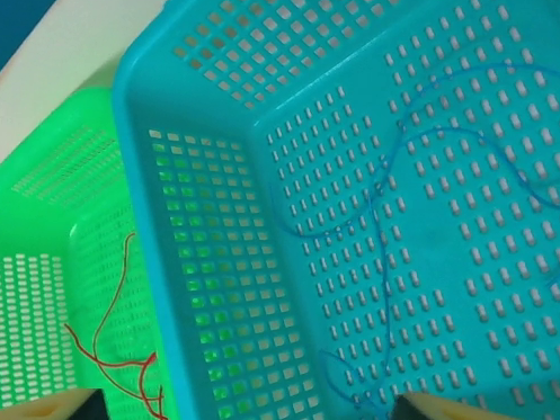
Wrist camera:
To slide the green basket at <51, 224> toward the centre of the photo, which side of it should you push on, left or right?
left
Is more or less of the green basket at <51, 224> found on the photo's left half than on its right half?
more
